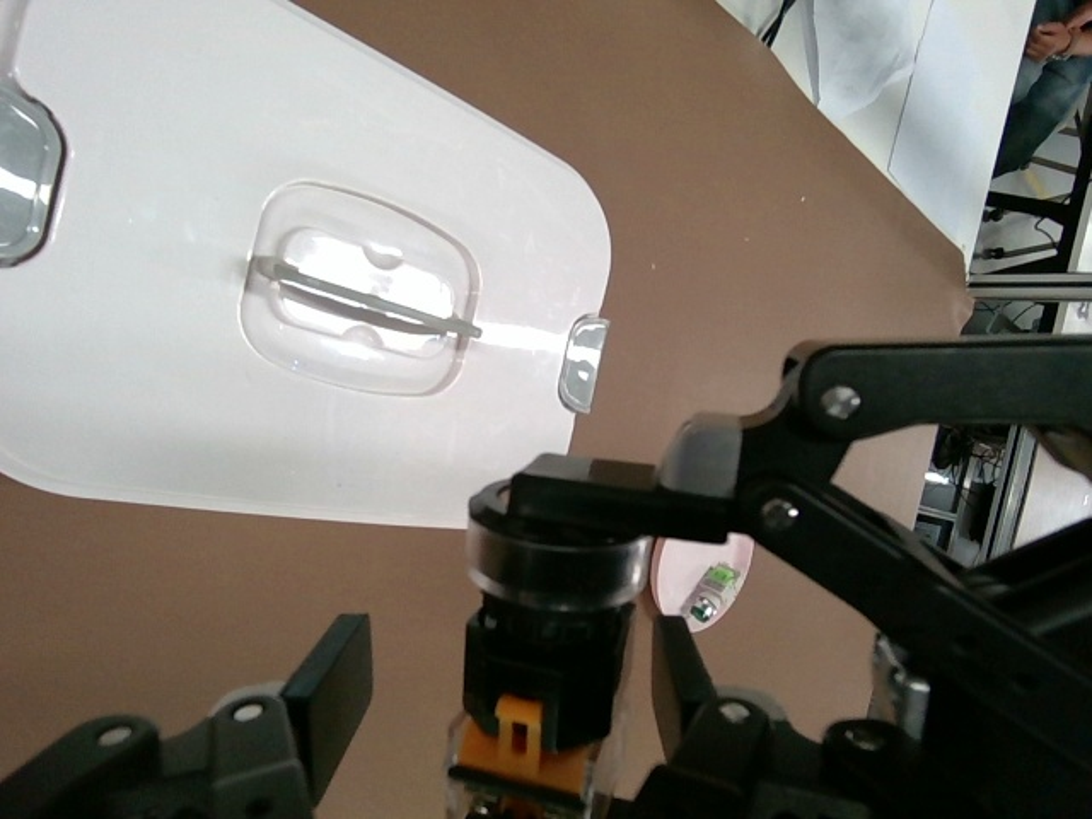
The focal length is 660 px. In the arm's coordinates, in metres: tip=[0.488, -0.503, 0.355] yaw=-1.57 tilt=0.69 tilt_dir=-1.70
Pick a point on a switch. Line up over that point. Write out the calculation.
Switch: pixel (538, 685)
Going straight down, the gripper lands at: (509, 666)
Gap right in the image ≈ -0.003 m
Gap up in the image ≈ 0.003 m
Image right, in the arm's axes = (cos(yaw), sin(yaw)) = (cos(-1.57), sin(-1.57)) = (0.001, -1.000)
Image up, in the arm's axes = (-sin(yaw), cos(yaw)) = (1.000, 0.001)
Move = gap right × image right + gap up × image up = -0.003 × (0.001, -1.000) + 0.003 × (1.000, 0.001) = (0.003, 0.003) m
New position = tip + move = (0.488, -0.503) + (0.003, 0.003) = (0.491, -0.500) m
Distance to move = √(0.003² + 0.003²) = 0.004 m
Lined up to begin with (within 0.02 m)? 0.004 < 0.02, so yes
